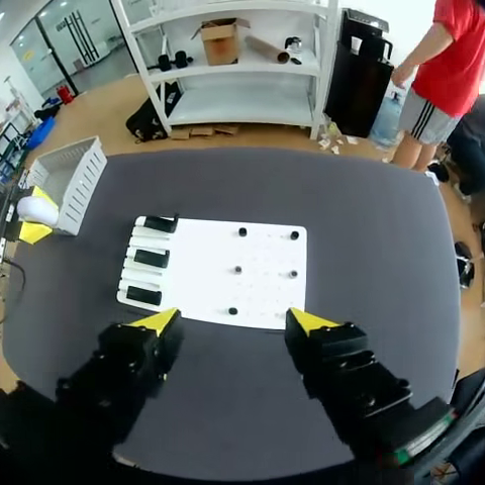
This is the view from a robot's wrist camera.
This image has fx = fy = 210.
### With the gripper opened to 30 centimetres, will the board near x=262, y=272 fit between the fingers? Write 1 for yes and 0 for no.
1

### What is the distance between the camera and the board near x=262, y=272, in cm?
Somewhere near 30.9 centimetres.

